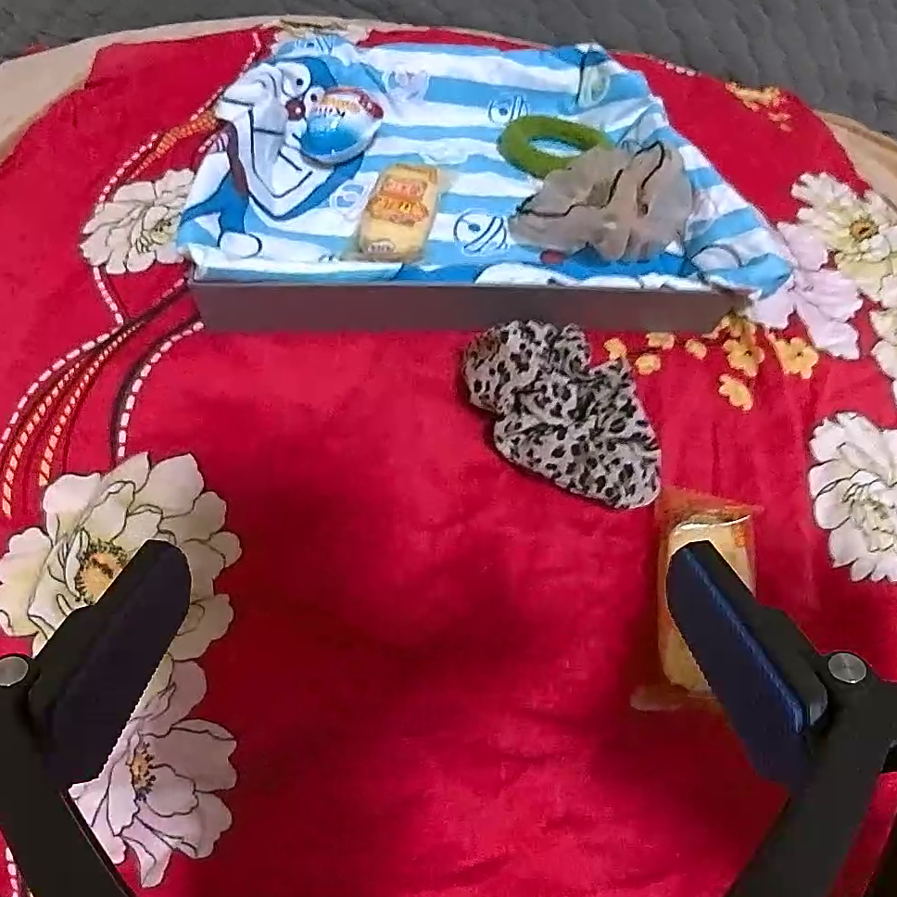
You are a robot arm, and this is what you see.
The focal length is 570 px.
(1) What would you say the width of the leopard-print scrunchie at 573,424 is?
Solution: 69 millimetres or so.
